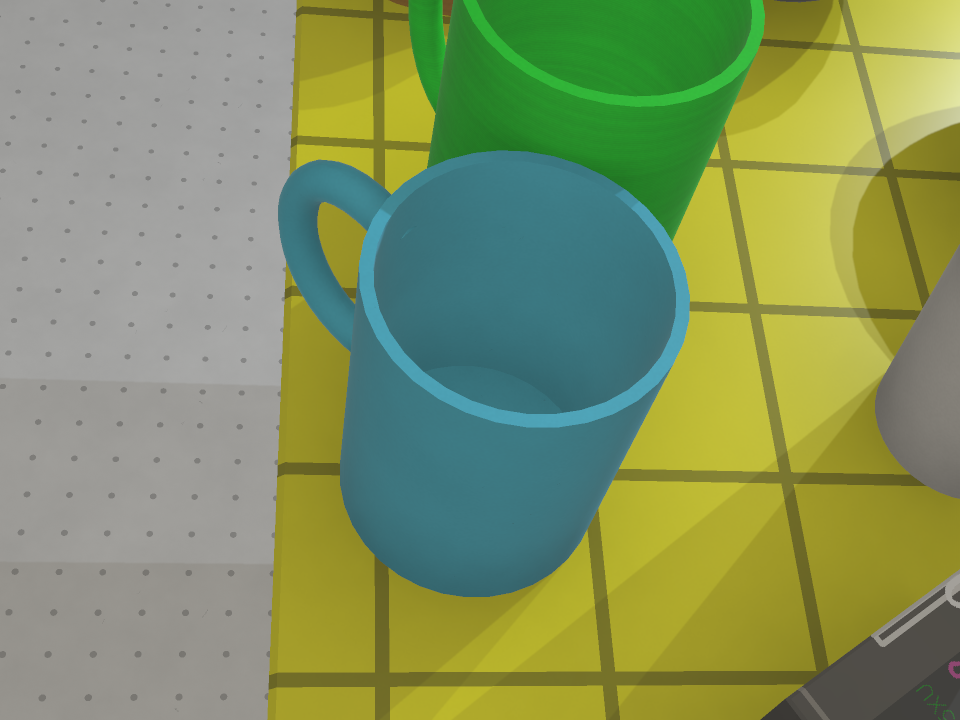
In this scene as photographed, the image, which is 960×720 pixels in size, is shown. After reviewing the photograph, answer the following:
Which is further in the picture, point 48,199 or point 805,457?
point 48,199

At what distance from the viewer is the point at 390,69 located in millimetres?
414

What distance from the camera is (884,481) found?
1.175 feet

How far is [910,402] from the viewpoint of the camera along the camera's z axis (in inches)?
13.59

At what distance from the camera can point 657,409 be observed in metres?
0.360

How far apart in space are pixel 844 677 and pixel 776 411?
9.9cm

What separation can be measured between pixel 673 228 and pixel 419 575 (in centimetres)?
11.1

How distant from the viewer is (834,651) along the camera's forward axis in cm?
32.9

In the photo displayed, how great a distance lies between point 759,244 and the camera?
397mm

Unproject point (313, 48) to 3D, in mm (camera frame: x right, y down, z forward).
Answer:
(-55, -103, 415)

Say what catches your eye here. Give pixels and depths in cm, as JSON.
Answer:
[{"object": "mug", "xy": [498, 329], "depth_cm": 33.7}]

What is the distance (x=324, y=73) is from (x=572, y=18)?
0.106 metres

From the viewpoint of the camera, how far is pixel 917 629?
294 millimetres

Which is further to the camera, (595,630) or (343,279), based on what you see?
(343,279)

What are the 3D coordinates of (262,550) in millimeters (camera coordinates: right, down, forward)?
(-195, 171, 1125)

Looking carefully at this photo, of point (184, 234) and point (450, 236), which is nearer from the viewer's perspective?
point (450, 236)

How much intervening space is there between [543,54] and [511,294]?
7.2 cm

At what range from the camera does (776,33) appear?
0.449 meters
